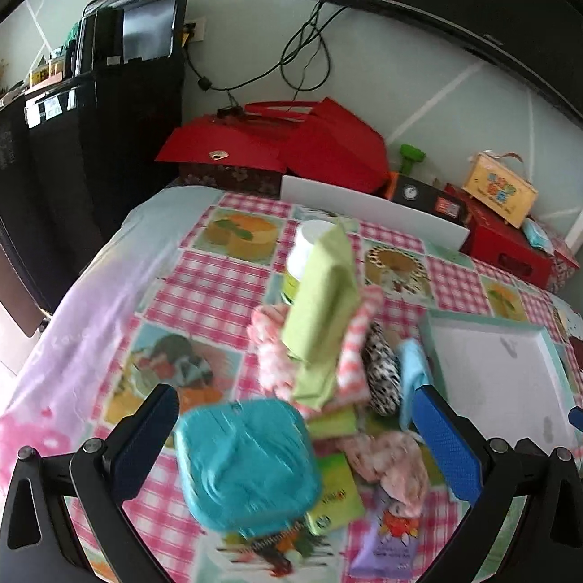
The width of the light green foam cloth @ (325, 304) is 5.3 cm.
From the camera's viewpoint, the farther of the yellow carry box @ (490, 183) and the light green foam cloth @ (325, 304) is the yellow carry box.
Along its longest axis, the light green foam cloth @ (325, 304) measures 16.2 cm.
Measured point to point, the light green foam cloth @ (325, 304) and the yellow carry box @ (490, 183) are 67.3 cm apart.
